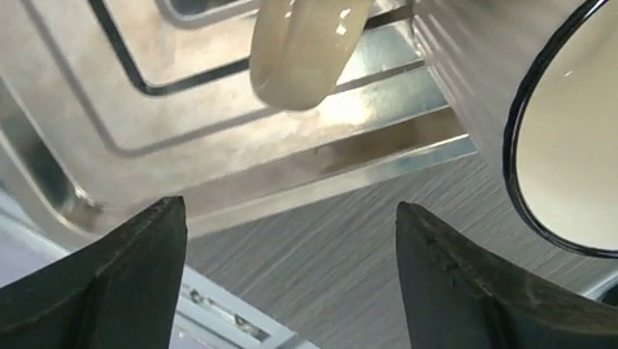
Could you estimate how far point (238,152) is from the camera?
approx. 23.8 cm
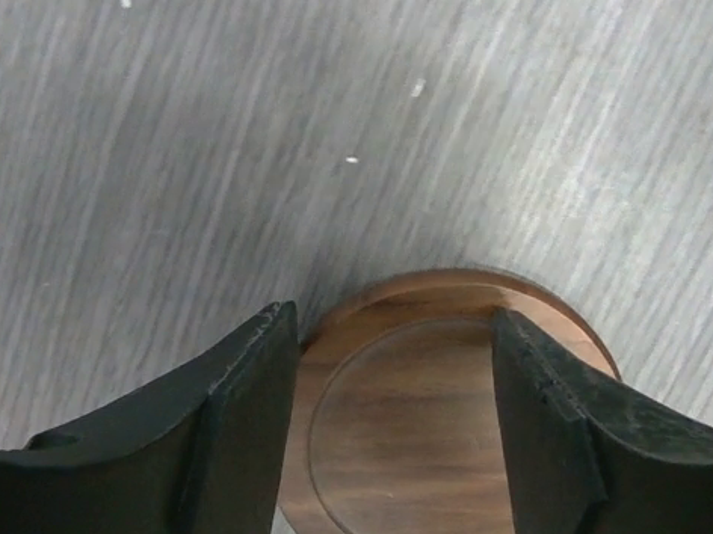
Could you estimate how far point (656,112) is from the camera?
approx. 14.3 cm
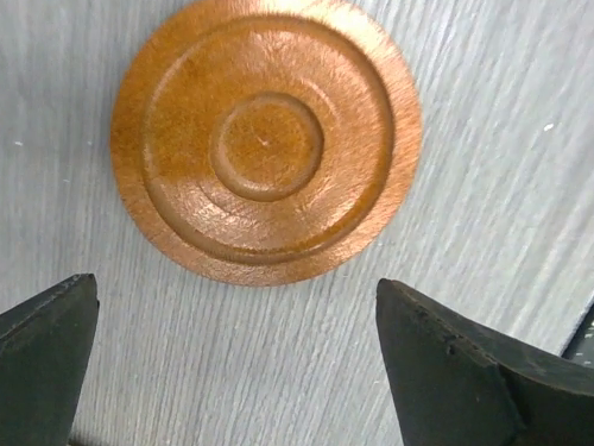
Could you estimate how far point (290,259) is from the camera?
approx. 20.2 cm
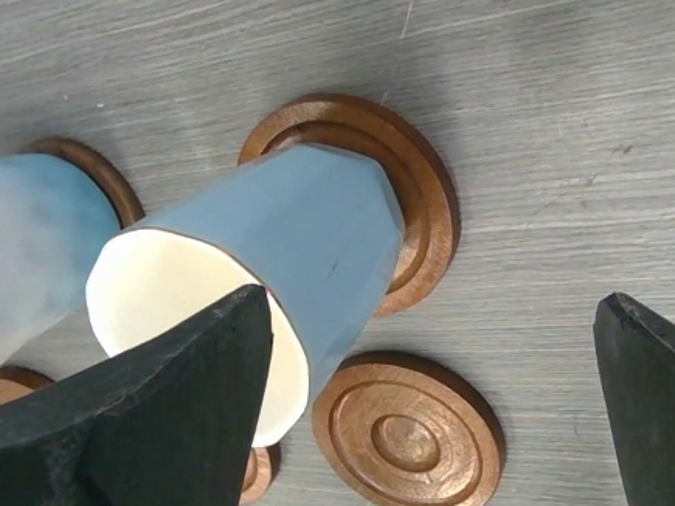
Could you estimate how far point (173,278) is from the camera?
approx. 21.6 cm
